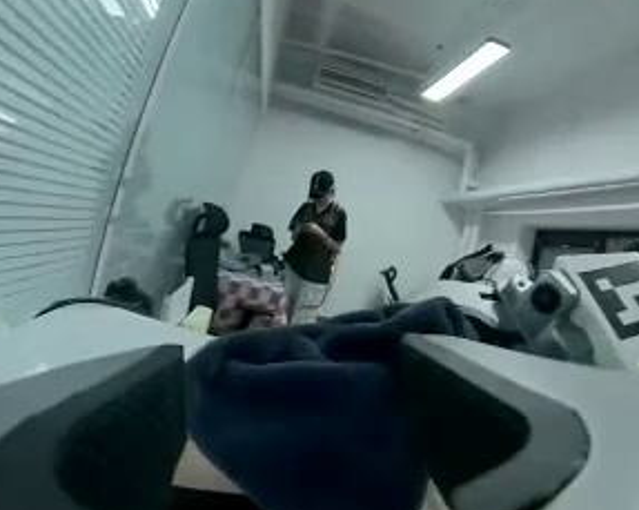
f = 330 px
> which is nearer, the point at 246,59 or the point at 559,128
point at 246,59
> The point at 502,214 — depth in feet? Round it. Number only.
12
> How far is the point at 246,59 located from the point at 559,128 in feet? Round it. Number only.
10
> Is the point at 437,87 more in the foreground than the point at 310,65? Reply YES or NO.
YES.
